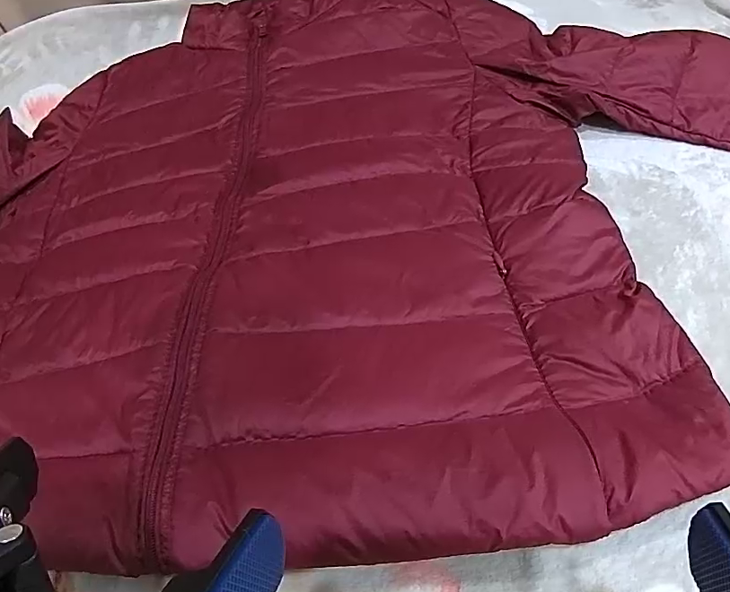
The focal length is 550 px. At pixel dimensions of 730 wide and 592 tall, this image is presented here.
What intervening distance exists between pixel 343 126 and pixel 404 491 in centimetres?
31.9

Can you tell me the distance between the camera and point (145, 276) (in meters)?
0.368

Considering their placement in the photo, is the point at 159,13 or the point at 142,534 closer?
the point at 142,534

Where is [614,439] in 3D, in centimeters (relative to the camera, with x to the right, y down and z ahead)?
(11.3, 6.5, 23.0)

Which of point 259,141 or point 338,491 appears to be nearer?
point 338,491

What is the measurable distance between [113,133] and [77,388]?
0.315m

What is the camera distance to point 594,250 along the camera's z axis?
12.50 inches

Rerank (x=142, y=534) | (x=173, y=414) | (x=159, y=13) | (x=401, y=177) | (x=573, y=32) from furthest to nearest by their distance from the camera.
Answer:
(x=159, y=13), (x=573, y=32), (x=401, y=177), (x=173, y=414), (x=142, y=534)

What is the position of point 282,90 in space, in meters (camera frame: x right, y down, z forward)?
(-0.084, -0.194, 0.499)

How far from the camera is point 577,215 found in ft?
1.097

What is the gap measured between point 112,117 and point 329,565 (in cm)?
50.8

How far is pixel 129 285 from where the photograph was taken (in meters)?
0.366

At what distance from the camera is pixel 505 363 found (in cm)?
28.0

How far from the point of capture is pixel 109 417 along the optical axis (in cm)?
28.7

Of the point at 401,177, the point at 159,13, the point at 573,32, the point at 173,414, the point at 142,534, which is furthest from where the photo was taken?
the point at 159,13

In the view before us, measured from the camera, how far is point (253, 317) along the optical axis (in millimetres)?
321

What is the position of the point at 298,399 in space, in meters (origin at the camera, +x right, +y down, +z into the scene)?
(-0.034, 0.051, 0.274)

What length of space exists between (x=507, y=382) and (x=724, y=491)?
0.128 m

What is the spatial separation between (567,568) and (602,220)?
0.217 meters

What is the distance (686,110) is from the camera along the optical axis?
417 mm

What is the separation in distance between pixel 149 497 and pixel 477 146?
334mm

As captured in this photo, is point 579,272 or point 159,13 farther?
point 159,13

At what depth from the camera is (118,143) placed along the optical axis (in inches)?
19.85
